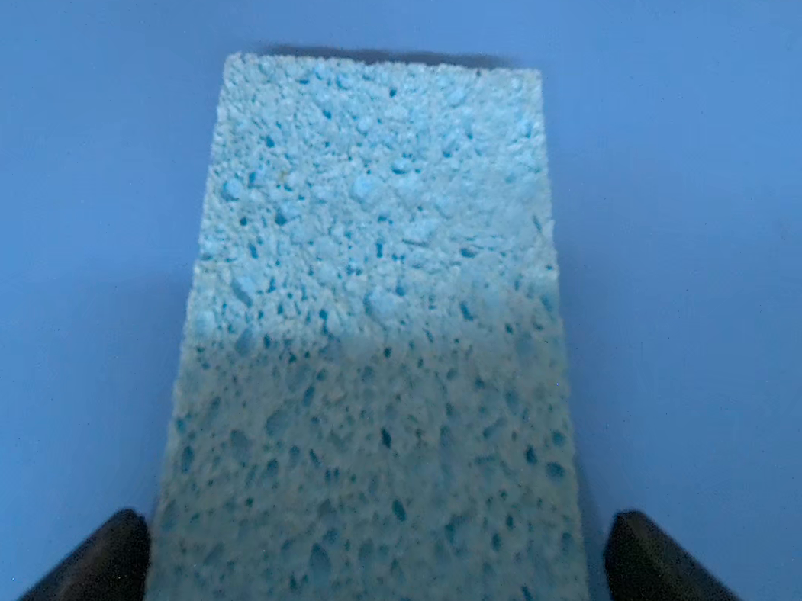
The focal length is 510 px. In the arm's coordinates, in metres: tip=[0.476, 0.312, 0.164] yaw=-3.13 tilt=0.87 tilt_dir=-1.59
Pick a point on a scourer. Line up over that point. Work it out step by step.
Scourer: at (370, 558)
Where the gripper would land: (374, 533)
Error right in the image ≈ -0.001 m
Error up in the image ≈ -0.002 m
Image right, in the arm's axes = (cos(yaw), sin(yaw)) = (cos(-3.13), sin(-3.13)) = (-1.000, -0.012)
Image up, in the arm's axes = (-sin(yaw), cos(yaw)) = (0.012, -1.000)
Move = error right × image right + error up × image up = -0.001 × (-1.000, -0.012) + (-0.002) × (0.012, -1.000) = (0.001, 0.002) m
New position = tip + move = (0.476, 0.312) + (0.001, 0.002) = (0.477, 0.314) m
Length of the move = √(0.001² + 0.002²) = 0.002 m
Lined up to begin with (within 0.02 m)? 0.002 < 0.02, so yes
